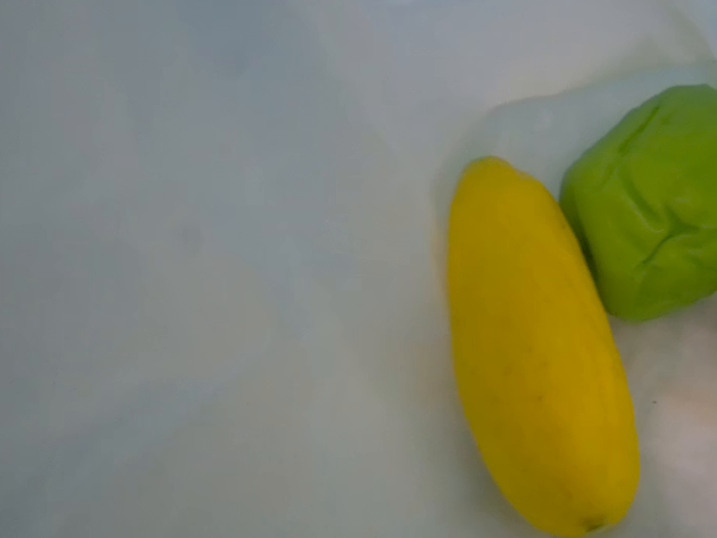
**Does the camera see the surface at (x=511, y=6) at a greater distance than the surface at (x=417, y=257)?**
yes

**Between the surface at (x=535, y=332) and the surface at (x=90, y=175), which is at greater depth?**
the surface at (x=90, y=175)

**Depth to the surface at (x=643, y=409), please.**
16.3 cm

**Tell me how far it is between the surface at (x=102, y=0) and the surface at (x=90, y=175).**
10.9 cm

**Which is more close to camera, the surface at (x=102, y=0) or the surface at (x=678, y=413)?**
the surface at (x=678, y=413)

